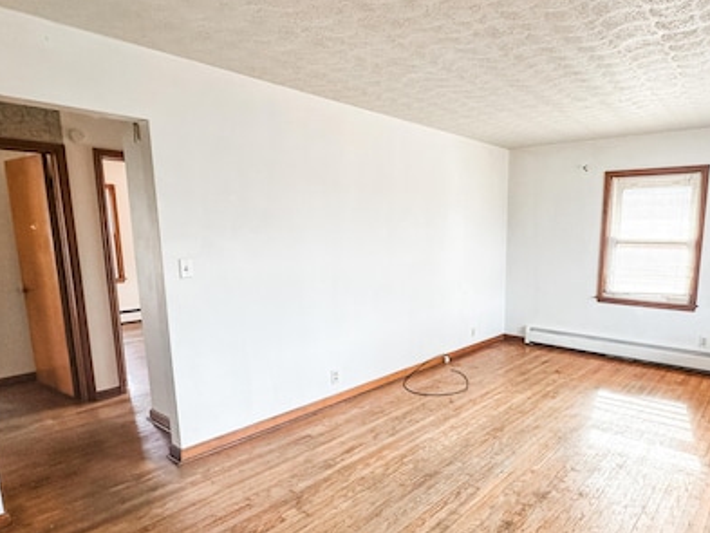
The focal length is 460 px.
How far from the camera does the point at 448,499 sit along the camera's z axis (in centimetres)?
241

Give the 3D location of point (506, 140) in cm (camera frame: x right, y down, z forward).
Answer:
(173, -140, 509)

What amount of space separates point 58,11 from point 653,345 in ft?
17.4

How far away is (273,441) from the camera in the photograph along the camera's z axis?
10.9 feet

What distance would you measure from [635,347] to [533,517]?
3.26 m

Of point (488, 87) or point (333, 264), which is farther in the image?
point (333, 264)

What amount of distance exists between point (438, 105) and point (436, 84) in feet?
1.87

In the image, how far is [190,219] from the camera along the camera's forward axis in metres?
3.12

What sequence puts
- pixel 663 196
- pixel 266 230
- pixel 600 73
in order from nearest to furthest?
1. pixel 600 73
2. pixel 266 230
3. pixel 663 196

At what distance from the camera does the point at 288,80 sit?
3354mm

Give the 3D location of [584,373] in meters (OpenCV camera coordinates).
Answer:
(2.38, 1.10, 4.36)

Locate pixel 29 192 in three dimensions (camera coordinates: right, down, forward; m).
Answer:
(-2.59, -0.57, 4.48)

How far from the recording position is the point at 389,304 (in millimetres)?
4410

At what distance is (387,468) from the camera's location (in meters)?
2.81

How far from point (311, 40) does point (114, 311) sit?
3.08 metres

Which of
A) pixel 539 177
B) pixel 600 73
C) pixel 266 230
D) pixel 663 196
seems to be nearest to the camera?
pixel 600 73

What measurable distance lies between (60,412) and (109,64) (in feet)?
9.23

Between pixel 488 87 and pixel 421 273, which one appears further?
pixel 421 273

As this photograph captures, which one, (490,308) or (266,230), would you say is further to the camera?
(490,308)

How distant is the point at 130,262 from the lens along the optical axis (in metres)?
8.35

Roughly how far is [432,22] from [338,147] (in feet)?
5.50

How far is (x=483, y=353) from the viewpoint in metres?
5.33

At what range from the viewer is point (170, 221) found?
3038 mm
